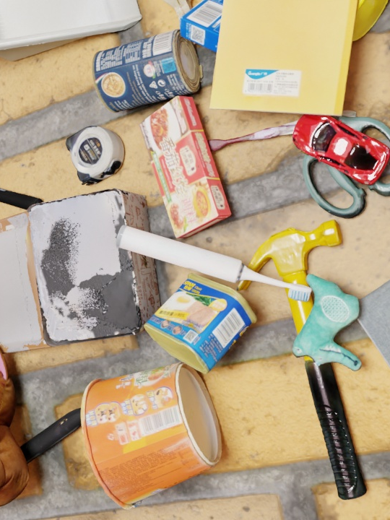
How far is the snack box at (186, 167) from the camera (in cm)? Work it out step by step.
Opposite edges: (163, 104), (204, 228)
Actual span parallel to the image plane: about 15.5 cm
Span in the image = sqrt((204 - 163)^2 + (228 - 104)^2) = 131 px
Focal length: about 660 px
Distance from the camera = focal length * actual span / span in the image = 660 * 15.5 / 131 = 78.1 cm
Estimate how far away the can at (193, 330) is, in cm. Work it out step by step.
Opposite edges: (232, 288), (171, 355)
Actual span parallel to the image plane: about 10.1 cm
Span in the image = sqrt((232 - 171)^2 + (355 - 288)^2) = 91 px
Distance from the camera = focal length * actual span / span in the image = 660 * 10.1 / 91 = 73.3 cm
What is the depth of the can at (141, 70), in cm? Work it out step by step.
Opposite edges: (95, 86), (197, 57)
Actual span parallel to the image plane: about 12.7 cm
Span in the image = sqrt((197 - 95)^2 + (86 - 57)^2) = 106 px
Distance from the camera = focal length * actual span / span in the image = 660 * 12.7 / 106 = 79.1 cm
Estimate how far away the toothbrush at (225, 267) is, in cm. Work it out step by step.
Opposite edges: (117, 235), (310, 293)
Actual span parallel to the image plane: about 22.2 cm
Span in the image = sqrt((310 - 117)^2 + (293 - 235)^2) = 202 px
Distance from the camera = focal length * actual span / span in the image = 660 * 22.2 / 202 = 72.5 cm
